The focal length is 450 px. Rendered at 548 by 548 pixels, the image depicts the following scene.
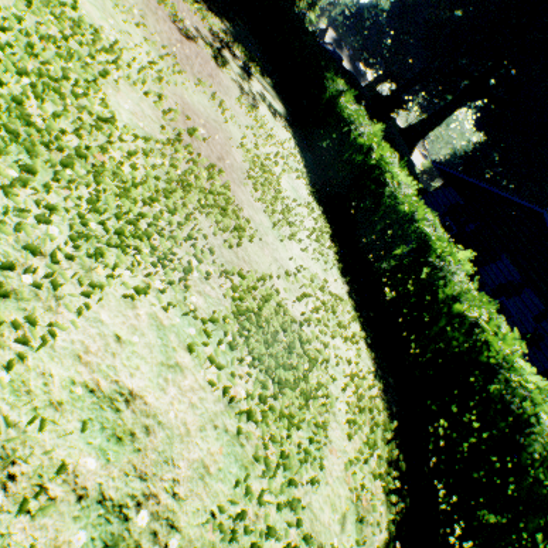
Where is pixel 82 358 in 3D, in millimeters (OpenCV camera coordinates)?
(-1403, 616, 3493)

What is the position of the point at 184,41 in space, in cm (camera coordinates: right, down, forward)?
(-216, -571, 1089)

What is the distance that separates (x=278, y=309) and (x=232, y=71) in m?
9.49

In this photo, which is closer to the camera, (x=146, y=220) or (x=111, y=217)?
(x=111, y=217)

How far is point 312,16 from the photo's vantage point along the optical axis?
73.9 metres

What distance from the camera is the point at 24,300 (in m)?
3.29

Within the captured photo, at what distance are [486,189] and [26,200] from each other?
19.4 metres

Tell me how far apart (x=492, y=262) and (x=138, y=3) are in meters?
15.3

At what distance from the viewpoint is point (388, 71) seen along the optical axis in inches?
2975

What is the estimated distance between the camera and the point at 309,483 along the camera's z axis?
17.2ft

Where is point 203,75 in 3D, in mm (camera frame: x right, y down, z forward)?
(-1649, -4694, 10509)

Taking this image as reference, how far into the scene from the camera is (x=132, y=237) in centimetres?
465

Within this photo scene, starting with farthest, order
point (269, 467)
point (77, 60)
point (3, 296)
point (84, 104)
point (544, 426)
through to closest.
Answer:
point (544, 426) → point (77, 60) → point (84, 104) → point (269, 467) → point (3, 296)

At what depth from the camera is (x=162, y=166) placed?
5.97 meters

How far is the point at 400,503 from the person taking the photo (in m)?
6.93

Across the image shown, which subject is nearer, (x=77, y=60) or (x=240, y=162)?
(x=77, y=60)

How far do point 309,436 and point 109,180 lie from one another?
3.68 metres

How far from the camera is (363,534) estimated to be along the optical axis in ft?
20.3

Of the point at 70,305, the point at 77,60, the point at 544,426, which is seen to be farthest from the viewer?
the point at 544,426

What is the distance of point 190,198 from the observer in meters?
6.09

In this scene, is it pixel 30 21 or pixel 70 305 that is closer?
pixel 70 305

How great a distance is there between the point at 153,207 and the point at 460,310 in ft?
22.9

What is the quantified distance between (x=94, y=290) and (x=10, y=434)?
128cm
